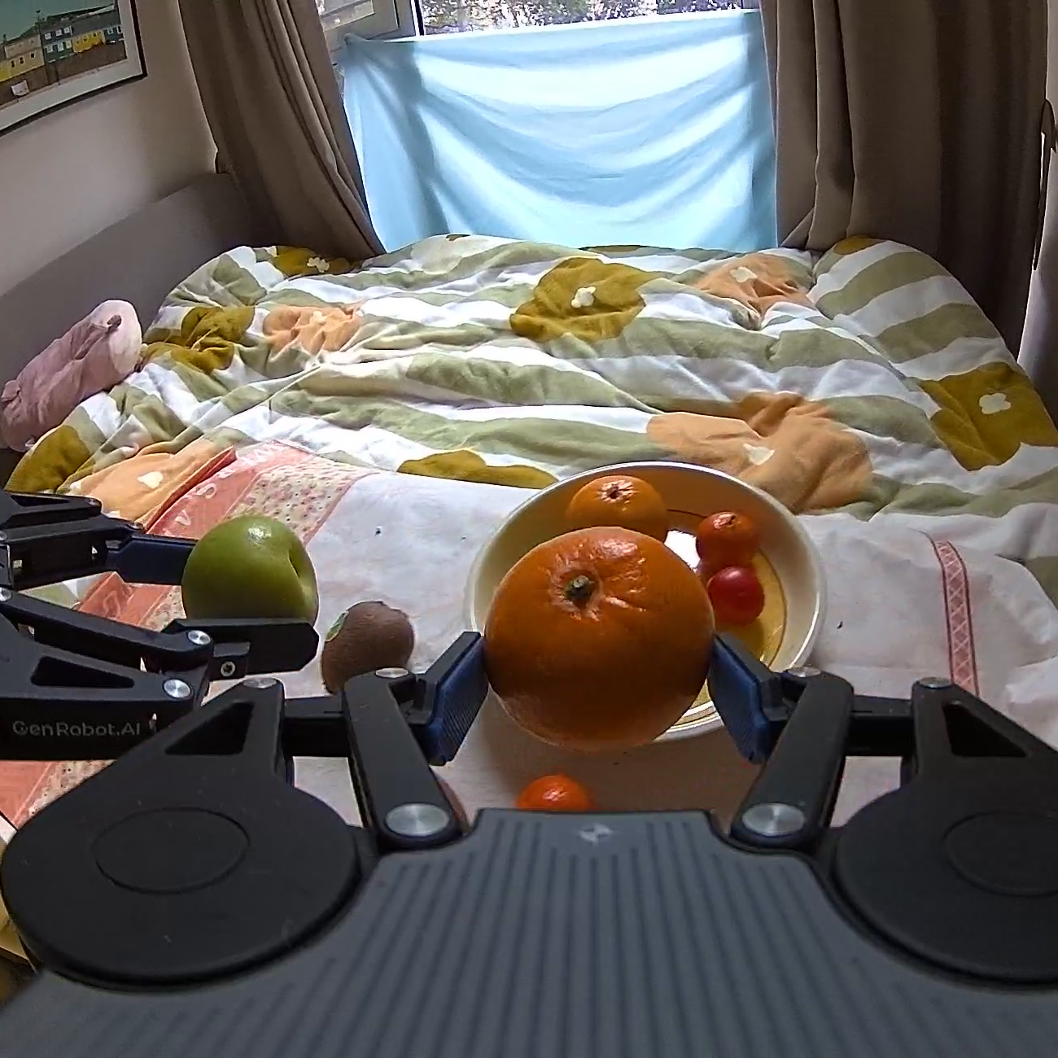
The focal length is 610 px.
Question: Suppose the image is cut down the middle and the two halves trade places. Would the cherry tomato at (736, 589) then sit in the left-hand half?
Answer: Yes

Question: If a second camera were placed far out along the first camera's view direction, facing back at it, which object would it see as closer, the large orange at (600, 630) or the cherry tomato at (736, 589)?
Answer: The cherry tomato

